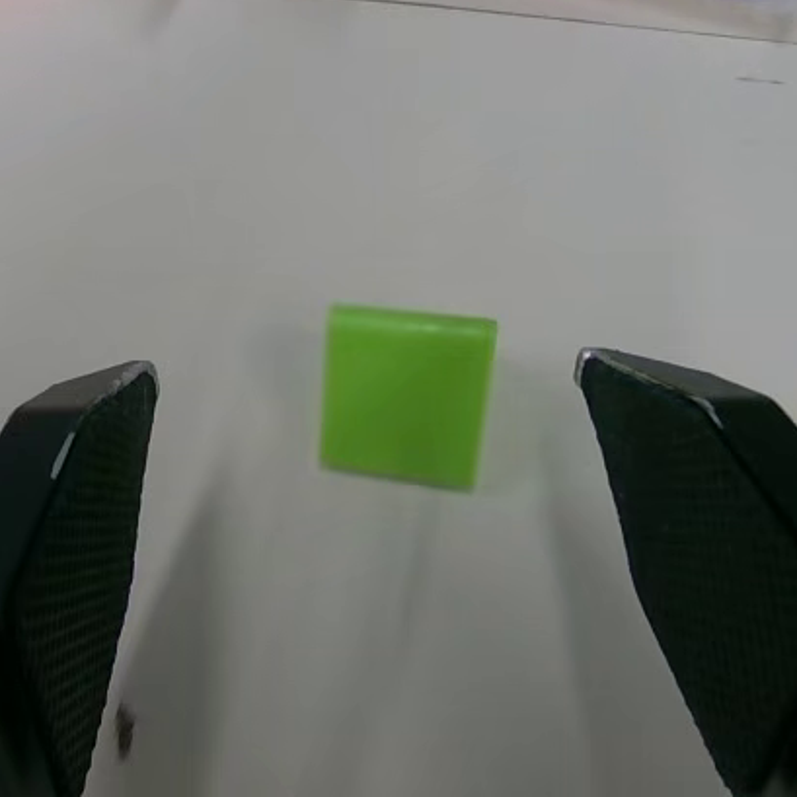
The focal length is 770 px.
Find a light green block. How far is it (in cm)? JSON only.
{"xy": [410, 394], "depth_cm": 13.4}
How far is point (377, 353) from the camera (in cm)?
13.3
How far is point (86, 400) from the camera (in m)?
0.077
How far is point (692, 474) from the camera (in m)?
0.075
